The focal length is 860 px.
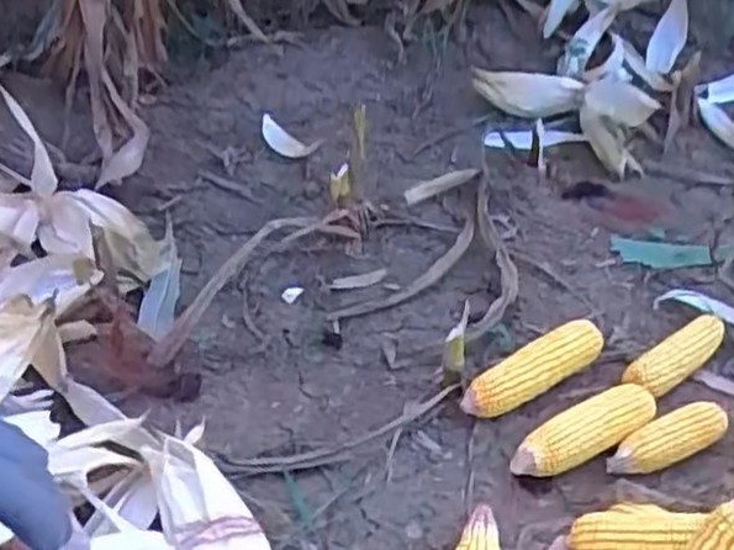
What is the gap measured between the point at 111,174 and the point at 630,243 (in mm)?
855

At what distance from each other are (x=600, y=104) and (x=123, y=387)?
1145 millimetres

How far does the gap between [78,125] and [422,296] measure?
784 millimetres

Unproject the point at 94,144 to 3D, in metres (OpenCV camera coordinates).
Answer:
(-0.489, -0.234, 1.553)

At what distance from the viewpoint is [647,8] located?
71.86 inches

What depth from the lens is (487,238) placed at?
1.312 m

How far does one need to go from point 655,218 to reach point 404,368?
509 millimetres

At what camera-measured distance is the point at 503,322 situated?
43.72 inches

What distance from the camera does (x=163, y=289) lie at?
1.213 metres

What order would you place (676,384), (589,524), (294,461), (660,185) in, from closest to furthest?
(589,524)
(294,461)
(676,384)
(660,185)

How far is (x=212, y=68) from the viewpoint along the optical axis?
193.0 cm

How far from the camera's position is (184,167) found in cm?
151.6

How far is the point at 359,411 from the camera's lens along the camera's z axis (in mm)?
1032

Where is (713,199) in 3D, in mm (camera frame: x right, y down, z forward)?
(596, -130, 1454)

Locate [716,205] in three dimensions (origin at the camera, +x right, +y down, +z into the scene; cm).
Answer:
(59.8, -11.9, 145.0)

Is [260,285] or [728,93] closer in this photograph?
[260,285]

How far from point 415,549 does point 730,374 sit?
48.5cm

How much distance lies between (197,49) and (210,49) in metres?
0.036

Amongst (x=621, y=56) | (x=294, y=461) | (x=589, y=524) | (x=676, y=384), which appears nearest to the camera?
(x=589, y=524)

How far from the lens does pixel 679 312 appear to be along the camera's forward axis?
116.4 cm

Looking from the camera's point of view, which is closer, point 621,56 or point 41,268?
point 41,268

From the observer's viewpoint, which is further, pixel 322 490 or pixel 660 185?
pixel 660 185

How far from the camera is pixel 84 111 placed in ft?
5.111
